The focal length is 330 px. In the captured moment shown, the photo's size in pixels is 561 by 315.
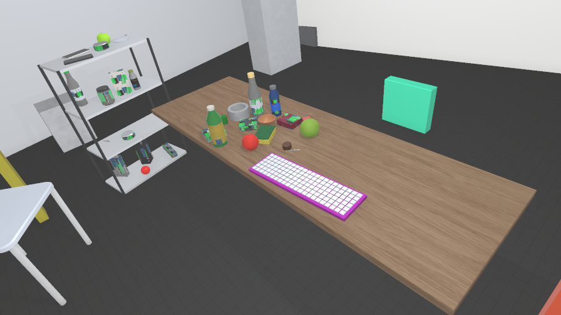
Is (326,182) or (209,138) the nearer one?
(326,182)

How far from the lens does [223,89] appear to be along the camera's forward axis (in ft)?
6.36

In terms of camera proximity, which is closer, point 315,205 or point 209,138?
point 315,205

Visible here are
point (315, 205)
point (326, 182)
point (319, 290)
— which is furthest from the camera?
point (319, 290)

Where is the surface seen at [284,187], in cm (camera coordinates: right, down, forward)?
(1.4, 10.6, 115.3)

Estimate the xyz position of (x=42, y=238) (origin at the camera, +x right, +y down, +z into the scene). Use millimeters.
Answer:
(-1455, 497, 2029)

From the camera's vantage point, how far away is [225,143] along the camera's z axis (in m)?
1.44

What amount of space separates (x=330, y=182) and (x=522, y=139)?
183.6 centimetres

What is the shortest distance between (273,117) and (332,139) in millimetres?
318

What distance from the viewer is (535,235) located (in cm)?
162.2

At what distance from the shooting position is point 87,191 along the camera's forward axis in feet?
7.75

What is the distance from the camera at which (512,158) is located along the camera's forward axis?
2.10 m

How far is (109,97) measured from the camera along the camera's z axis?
2.03m

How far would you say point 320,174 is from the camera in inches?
47.59

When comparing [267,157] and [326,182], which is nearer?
[326,182]

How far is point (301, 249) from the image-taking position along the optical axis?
5.661 ft

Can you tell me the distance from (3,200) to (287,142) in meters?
1.43

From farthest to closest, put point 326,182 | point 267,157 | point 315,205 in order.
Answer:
1. point 267,157
2. point 326,182
3. point 315,205

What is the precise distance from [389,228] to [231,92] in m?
1.24

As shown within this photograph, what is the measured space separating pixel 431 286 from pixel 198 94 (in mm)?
1554

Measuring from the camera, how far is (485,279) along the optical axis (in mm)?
1475

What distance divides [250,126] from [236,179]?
825 mm

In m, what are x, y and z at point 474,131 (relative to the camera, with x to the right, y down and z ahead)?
(1.394, -0.186, 2.375)
